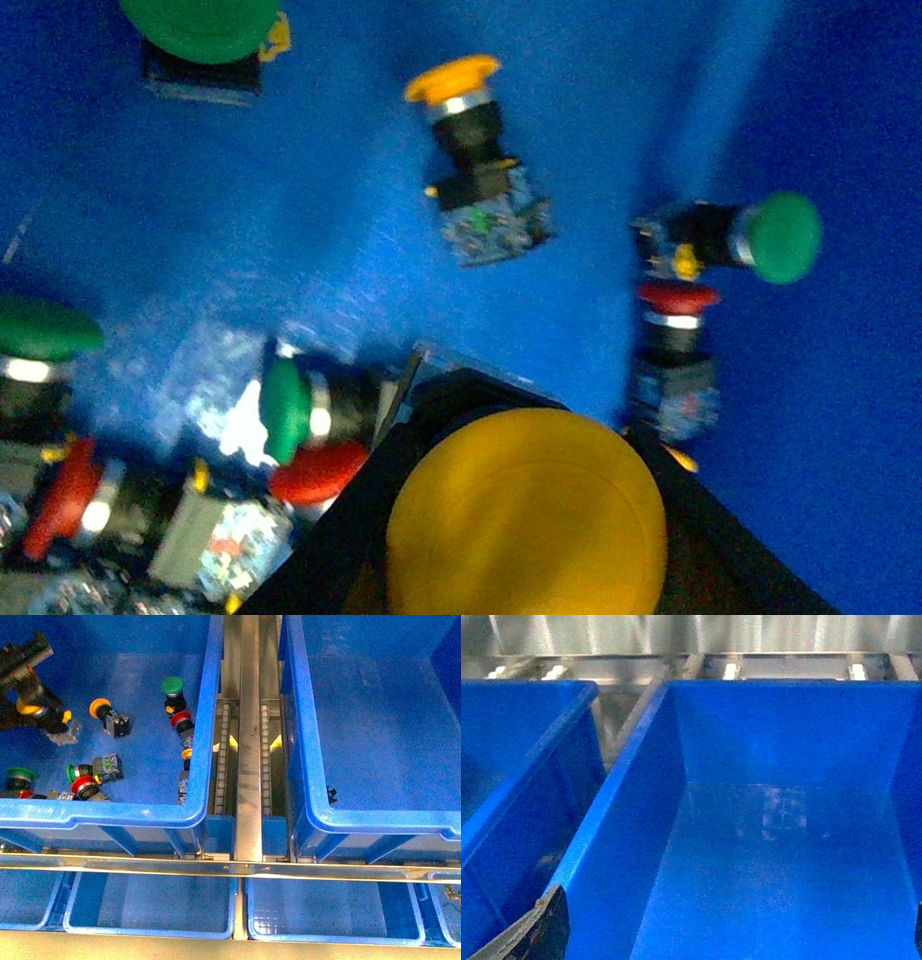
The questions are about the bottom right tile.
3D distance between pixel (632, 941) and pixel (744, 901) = 139 mm
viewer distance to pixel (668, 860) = 569 mm
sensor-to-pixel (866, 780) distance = 652 mm
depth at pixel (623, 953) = 433 mm
